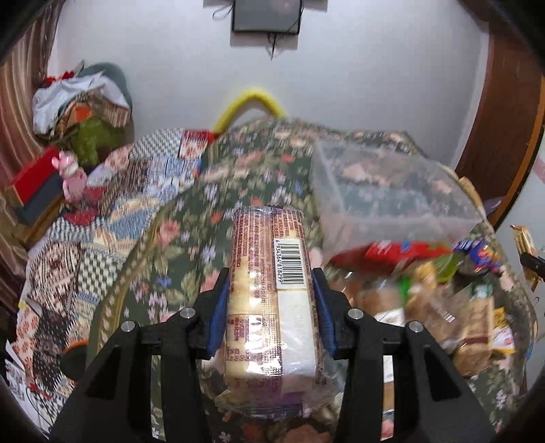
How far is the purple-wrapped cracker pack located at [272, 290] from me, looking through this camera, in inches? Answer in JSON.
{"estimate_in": 3.6}
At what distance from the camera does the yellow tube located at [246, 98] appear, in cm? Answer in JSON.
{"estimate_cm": 118.8}
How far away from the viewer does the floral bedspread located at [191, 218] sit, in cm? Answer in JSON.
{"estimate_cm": 30.8}
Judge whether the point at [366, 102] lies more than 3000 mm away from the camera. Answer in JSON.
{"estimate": false}
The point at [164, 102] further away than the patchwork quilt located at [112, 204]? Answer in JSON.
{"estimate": true}
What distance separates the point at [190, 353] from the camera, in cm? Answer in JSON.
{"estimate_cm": 5.6}
